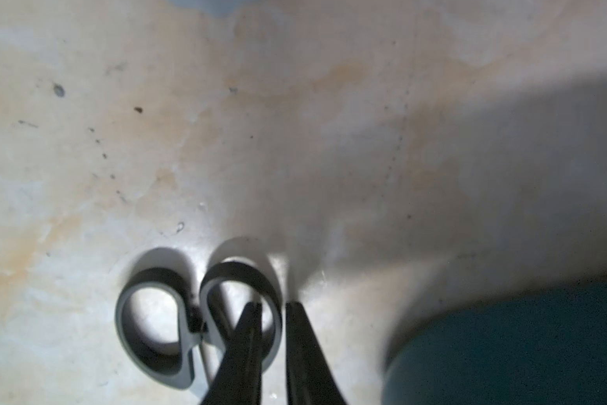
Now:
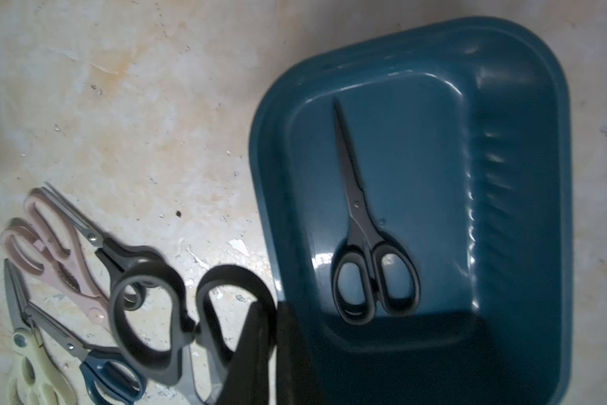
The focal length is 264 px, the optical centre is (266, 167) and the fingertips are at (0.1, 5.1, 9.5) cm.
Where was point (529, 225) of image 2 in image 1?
out of view
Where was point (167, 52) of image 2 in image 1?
[129, 230]
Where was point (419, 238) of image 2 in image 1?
out of view
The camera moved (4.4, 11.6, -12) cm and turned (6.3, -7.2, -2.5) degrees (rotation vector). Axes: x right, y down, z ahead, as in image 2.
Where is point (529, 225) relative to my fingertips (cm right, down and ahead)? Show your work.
Same point in image 1: out of view, so can't triangulate
Depth by eye ≈ 16.1 cm
Right of the camera ≈ 16.1 cm
Down from the camera ≈ 3.3 cm
Offset = (right, down, depth) - fingertips = (16.1, 3.3, 16.1) - (0.1, 5.1, 9.5) = (16.0, -1.8, 6.6) cm
If I closed now, would that point be between the fingertips? no
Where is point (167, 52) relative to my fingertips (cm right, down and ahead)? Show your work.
Same point in image 1: (129, 230)
Lens distortion: small
Without the rotation = (129, 230) rotated by (-6.3, 7.2, 2.5) degrees = (162, 252)
Disparity in y = 252 - 52 = 200 px
Pixels from centre = 252 - 167 = 85 px
Depth = (focal length * move down - pixels from centre * move ahead) / disparity = (264 * 11.6 - 85 * (-12)) / 200 = (3062.4 - (-1020)) / 200 = 4082.4 / 200 = 20.4 cm
Right of the camera ≈ -7.7 cm
Down from the camera ≈ -8.3 cm
Offset = (right, down, depth) - fingertips = (-7.7, -8.3, 20.4) - (0.1, 5.1, 9.5) = (-7.8, -13.4, 10.9) cm
If I closed now, would that point be between the fingertips? no
